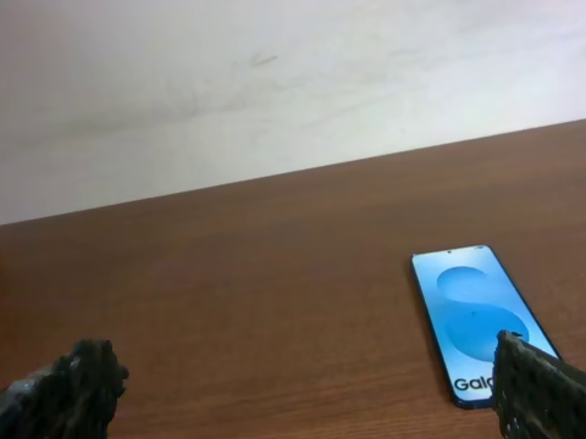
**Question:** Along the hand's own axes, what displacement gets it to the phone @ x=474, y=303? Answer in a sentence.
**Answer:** The gripper should go 13.5 centimeters to the right, 12.9 centimeters down and 18.7 centimeters forward.

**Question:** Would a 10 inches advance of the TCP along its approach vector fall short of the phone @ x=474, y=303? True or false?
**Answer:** False.

